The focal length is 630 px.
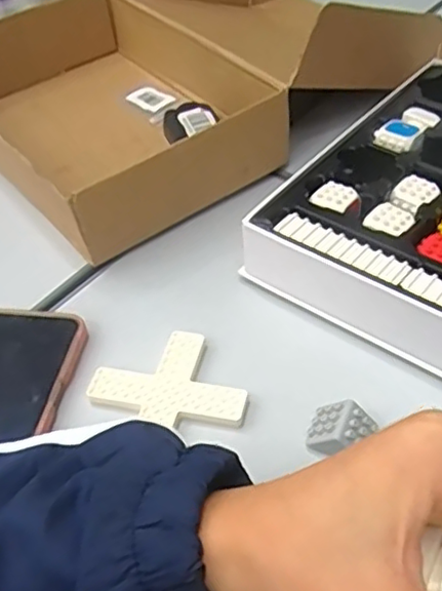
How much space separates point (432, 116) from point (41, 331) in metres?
0.36

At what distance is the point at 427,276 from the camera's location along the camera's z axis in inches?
15.91

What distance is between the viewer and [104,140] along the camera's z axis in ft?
1.99

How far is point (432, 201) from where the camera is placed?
1.526 ft

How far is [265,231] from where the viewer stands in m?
0.45

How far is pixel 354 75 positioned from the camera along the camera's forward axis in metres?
0.55

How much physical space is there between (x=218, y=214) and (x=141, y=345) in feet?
0.52

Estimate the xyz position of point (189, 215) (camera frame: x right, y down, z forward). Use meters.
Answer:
(-0.026, -0.065, 0.532)

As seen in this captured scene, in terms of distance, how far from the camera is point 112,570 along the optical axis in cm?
20.5

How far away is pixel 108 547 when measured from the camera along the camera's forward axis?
209 mm

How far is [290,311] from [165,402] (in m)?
0.12

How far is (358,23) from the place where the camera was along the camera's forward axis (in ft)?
1.69

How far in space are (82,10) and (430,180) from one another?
414mm

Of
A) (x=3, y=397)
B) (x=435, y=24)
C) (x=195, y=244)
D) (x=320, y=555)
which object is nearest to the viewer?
(x=320, y=555)

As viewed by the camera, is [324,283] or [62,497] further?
[324,283]

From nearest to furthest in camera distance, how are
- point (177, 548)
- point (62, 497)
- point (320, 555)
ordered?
1. point (320, 555)
2. point (177, 548)
3. point (62, 497)

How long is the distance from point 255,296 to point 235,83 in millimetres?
207

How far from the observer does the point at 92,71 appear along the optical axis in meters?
0.71

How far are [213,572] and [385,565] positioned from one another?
58mm

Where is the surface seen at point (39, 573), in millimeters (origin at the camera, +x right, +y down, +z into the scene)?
(-64, 98, 220)

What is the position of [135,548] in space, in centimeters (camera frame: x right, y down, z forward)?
(-2.8, 8.4, 20.6)

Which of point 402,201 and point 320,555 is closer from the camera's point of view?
point 320,555
